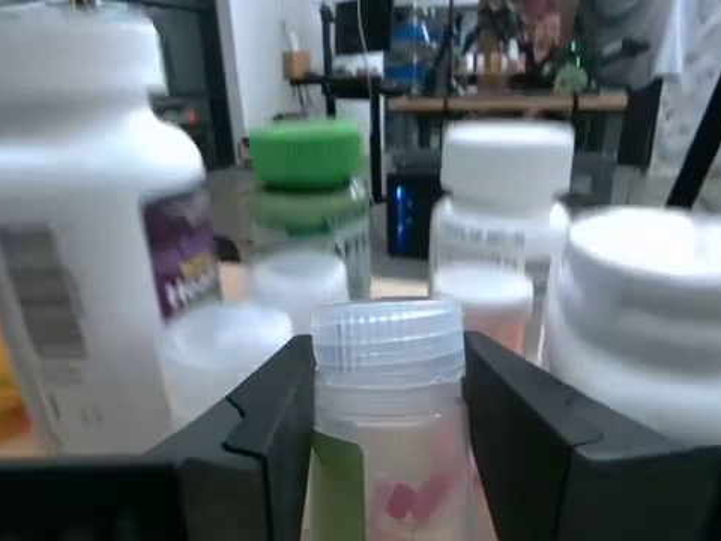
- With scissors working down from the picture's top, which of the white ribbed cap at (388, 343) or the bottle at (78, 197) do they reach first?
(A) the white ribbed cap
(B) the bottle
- (B)
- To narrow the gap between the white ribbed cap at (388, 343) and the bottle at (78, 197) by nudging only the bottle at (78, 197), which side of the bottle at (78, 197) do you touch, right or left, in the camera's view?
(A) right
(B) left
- (B)
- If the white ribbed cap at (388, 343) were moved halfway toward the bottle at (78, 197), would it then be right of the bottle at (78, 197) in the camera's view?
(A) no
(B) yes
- (B)
